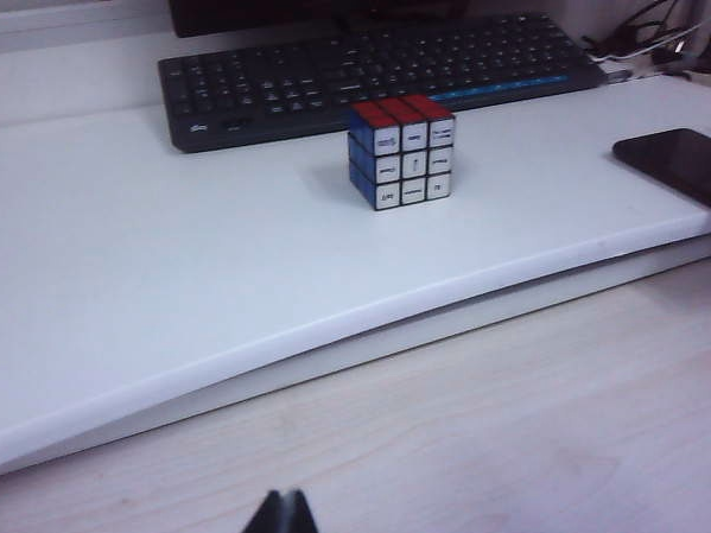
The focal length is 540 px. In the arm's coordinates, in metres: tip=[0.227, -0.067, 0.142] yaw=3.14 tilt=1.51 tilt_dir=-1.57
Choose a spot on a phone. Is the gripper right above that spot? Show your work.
Phone: pixel (670, 160)
Going straight down, the gripper lands: below the image
Error right in the image ≈ 0.236 m
Error up in the image ≈ 0.316 m
Image right, in the arm's axes = (cos(yaw), sin(yaw)) = (cos(3.14), sin(3.14)) = (-1.000, 0.002)
Image up, in the arm's axes = (-sin(yaw), cos(yaw)) = (-0.002, -1.000)
Move = error right × image right + error up × image up = 0.236 × (-1.000, 0.002) + 0.316 × (-0.002, -1.000) = (-0.237, -0.316) m
Goal = tip + move = (0.227, -0.067) + (-0.237, -0.316) = (-0.010, -0.383) m
Length of the move = √((-0.237)² + (-0.316)²) = 0.395 m
Lined up (within 0.02 m)? 0.395 ≥ 0.02, so no
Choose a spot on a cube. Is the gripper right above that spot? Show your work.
Cube: pixel (402, 153)
Going straight down, the gripper lands: below the image
Error right in the image ≈ 0.045 m
Error up in the image ≈ 0.288 m
Image right, in the arm's axes = (cos(yaw), sin(yaw)) = (cos(3.14), sin(3.14)) = (-1.000, 0.002)
Image up, in the arm's axes = (-sin(yaw), cos(yaw)) = (-0.002, -1.000)
Move = error right × image right + error up × image up = 0.045 × (-1.000, 0.002) + 0.288 × (-0.002, -1.000) = (-0.046, -0.288) m
Goal = tip + move = (0.227, -0.067) + (-0.046, -0.288) = (0.181, -0.355) m
Length of the move = √((-0.046)² + (-0.288)²) = 0.292 m
Lined up (within 0.02 m)? 0.292 ≥ 0.02, so no
